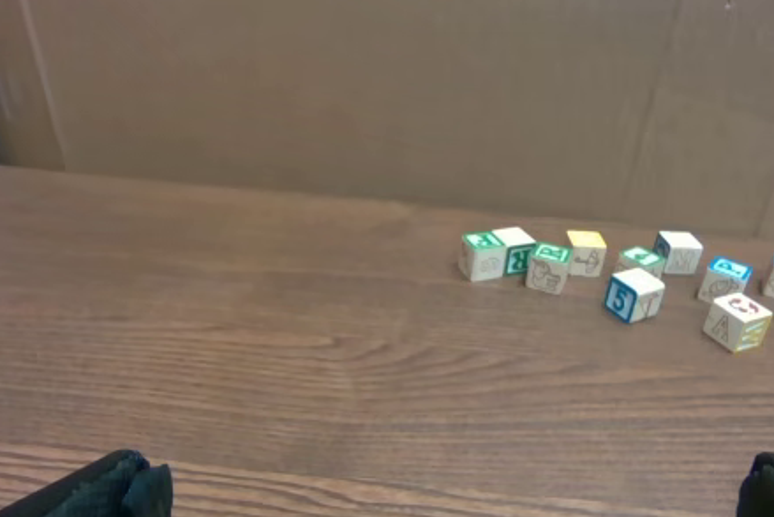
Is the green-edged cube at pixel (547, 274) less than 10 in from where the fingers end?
No.

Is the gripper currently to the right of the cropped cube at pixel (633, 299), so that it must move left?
No.

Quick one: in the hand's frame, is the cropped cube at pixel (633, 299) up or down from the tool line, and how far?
131 mm down.

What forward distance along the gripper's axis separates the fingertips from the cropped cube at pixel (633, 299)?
Approximately 317 mm.

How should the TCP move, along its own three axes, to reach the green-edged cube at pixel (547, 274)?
92 mm to the right, then 129 mm down, then 356 mm forward.

